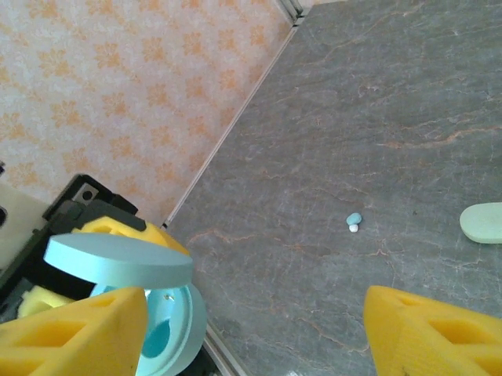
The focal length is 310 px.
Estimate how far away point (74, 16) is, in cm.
55.3
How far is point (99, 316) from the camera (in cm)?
7.1
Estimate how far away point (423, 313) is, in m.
0.071
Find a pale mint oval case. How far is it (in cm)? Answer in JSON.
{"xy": [481, 218], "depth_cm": 32.4}
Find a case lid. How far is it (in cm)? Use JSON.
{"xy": [103, 258], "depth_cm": 9.5}
